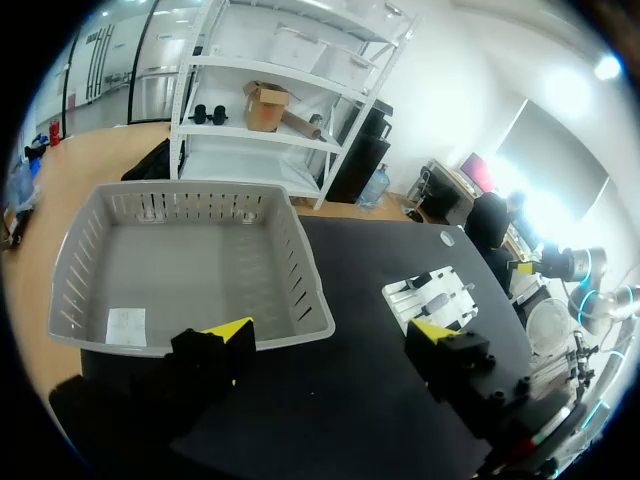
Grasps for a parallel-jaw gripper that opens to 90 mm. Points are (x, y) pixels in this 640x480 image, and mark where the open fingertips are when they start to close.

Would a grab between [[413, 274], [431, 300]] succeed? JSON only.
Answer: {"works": false, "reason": "finger_hits_object"}

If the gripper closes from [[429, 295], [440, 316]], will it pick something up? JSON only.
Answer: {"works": true}

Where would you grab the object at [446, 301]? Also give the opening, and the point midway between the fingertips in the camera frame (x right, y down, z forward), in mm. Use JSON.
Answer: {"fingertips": [[427, 296], [438, 316]], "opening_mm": 44, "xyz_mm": [189, 113, 341]}

